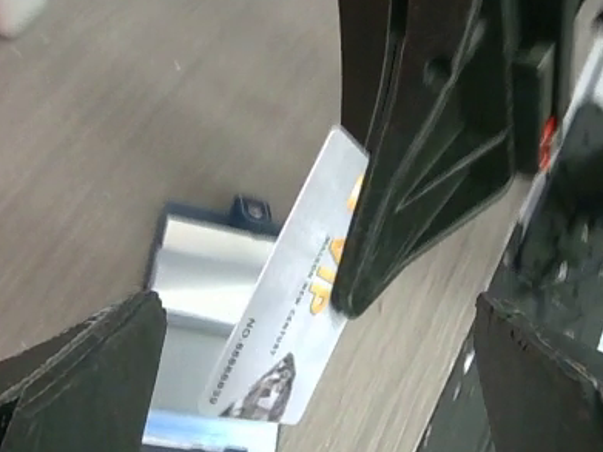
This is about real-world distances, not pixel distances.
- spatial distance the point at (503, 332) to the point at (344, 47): 11 centimetres
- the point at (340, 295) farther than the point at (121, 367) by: 7 centimetres
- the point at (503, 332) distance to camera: 12 centimetres
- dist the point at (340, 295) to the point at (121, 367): 9 centimetres
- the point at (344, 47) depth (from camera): 19 centimetres
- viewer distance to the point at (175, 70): 45 centimetres
